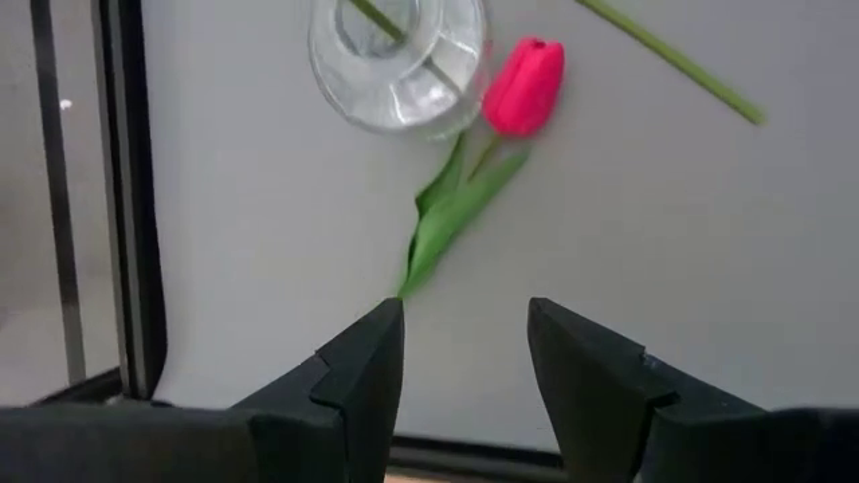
If the end effector travels 23 cm straight along where it's pointed, does it stop short of the red tulip at pixel (520, 98)?
A: Yes B: No
B
In the tool frame, what's the up-or-down component of the offset to the red tulip at pixel (520, 98) from the tool axis?
A: up: 5.1 cm B: down: 5.1 cm
A
Give me the side offset to the red tulip at pixel (520, 98), measured from the fingertips.
A: left: 3.0 cm B: right: 3.0 cm
B
